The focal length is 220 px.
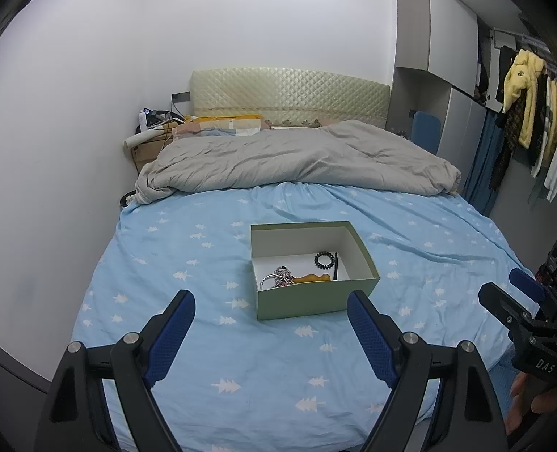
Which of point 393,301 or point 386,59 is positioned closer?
point 393,301

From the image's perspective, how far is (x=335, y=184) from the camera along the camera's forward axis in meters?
0.902

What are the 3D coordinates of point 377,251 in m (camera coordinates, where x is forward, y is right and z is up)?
(0.608, 0.290, -0.073)

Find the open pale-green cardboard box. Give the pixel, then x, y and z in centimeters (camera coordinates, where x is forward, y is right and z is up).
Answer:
(313, 299), at (40.9, 6.8, -14.1)

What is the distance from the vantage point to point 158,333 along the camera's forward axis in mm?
73

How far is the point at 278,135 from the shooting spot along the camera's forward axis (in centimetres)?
127.8

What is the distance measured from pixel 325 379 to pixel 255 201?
59.6cm

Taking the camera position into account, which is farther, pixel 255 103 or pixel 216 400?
pixel 255 103

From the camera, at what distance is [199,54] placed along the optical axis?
1.363 metres

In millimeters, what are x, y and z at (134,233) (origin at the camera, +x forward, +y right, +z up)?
(608, -462, -21)

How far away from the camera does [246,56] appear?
144.9 cm

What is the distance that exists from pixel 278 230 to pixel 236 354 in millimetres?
285

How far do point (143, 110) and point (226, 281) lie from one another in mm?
1715

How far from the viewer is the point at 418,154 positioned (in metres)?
1.076

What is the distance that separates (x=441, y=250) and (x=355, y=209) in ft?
1.166

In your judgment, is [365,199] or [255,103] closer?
[365,199]

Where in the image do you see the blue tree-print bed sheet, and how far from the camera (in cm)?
[203, 354], 35.4 cm

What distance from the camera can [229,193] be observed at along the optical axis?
807mm

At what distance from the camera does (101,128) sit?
94.5cm
